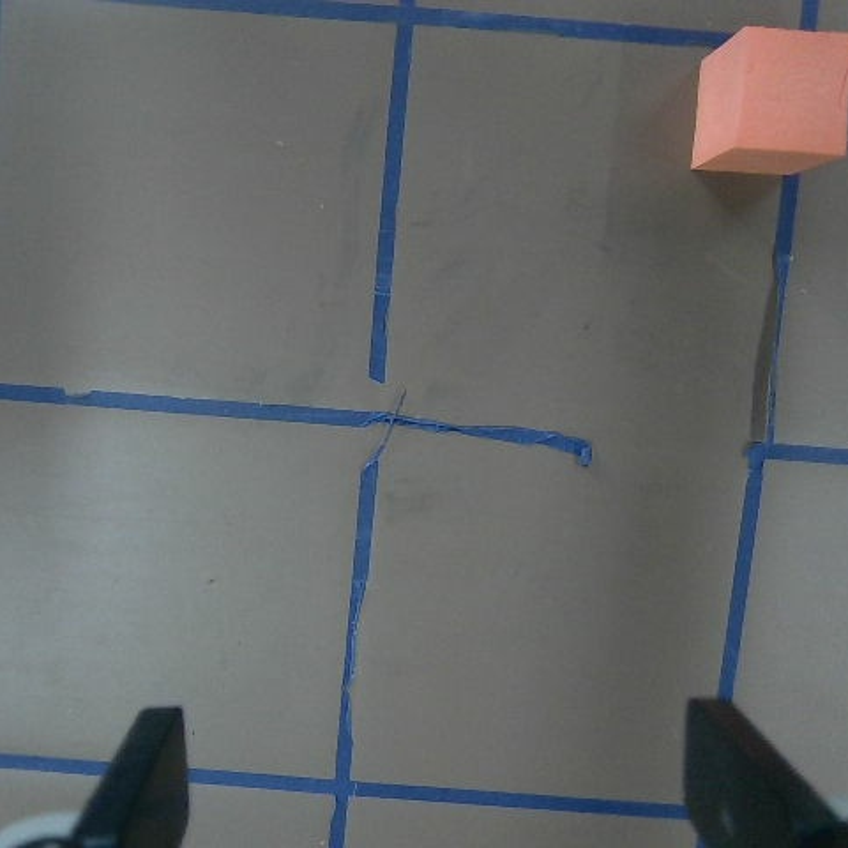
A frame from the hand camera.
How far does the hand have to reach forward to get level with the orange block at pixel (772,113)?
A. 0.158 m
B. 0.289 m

B

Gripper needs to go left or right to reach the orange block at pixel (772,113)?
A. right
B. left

A

